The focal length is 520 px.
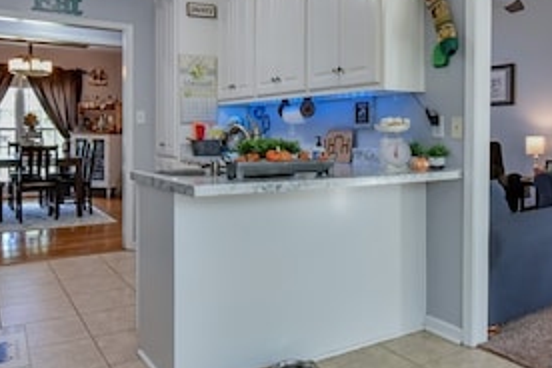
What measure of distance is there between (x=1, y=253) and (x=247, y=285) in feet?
11.6

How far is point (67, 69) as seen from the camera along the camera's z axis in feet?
30.7

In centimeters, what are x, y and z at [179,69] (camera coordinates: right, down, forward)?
(-86, -107, 475)

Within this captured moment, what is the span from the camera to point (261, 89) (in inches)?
162

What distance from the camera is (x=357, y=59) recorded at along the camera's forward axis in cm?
301

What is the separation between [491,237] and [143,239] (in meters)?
1.90

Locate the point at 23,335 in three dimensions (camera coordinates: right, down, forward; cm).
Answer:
(-140, 83, 312)

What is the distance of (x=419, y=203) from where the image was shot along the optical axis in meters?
2.94

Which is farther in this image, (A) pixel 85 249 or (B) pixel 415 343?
(A) pixel 85 249

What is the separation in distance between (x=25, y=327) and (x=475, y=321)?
257 cm

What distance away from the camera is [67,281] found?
414cm

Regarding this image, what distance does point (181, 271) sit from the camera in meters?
2.29

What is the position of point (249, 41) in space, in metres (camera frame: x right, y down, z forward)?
(-0.21, -1.21, 4.26)

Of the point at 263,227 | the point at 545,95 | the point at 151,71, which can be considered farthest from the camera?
the point at 545,95

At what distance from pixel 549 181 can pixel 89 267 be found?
5012 millimetres

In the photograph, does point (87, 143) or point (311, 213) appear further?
point (87, 143)

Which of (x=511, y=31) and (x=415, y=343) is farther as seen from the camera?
(x=511, y=31)

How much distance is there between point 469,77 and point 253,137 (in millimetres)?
1195

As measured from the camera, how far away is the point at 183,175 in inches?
101

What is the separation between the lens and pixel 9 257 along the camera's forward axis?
4.91m

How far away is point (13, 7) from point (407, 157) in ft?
11.9

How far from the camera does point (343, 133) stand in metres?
3.81

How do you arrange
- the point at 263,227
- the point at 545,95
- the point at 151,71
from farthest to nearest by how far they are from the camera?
the point at 545,95, the point at 151,71, the point at 263,227
